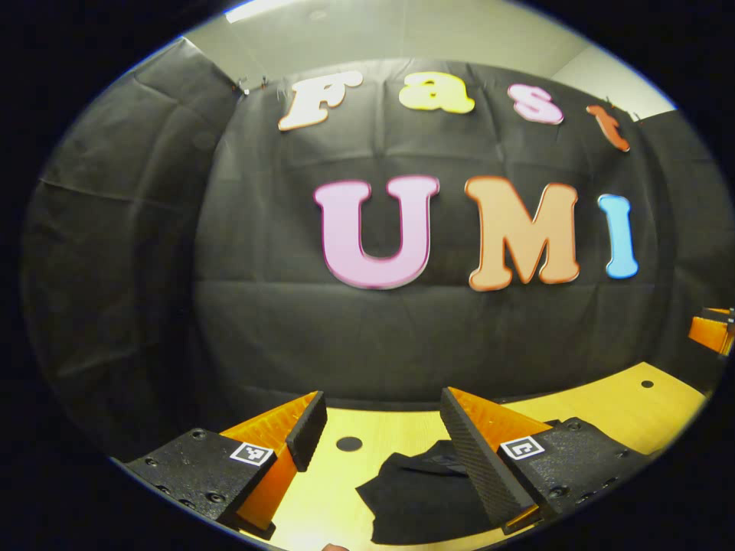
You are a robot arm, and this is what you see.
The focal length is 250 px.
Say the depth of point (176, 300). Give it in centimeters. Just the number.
52.9
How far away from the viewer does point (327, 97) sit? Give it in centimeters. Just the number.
58.7
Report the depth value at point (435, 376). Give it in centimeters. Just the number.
52.1
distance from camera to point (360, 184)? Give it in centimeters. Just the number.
55.1
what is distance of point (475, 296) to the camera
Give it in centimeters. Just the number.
50.1
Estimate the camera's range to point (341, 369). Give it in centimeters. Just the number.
54.4
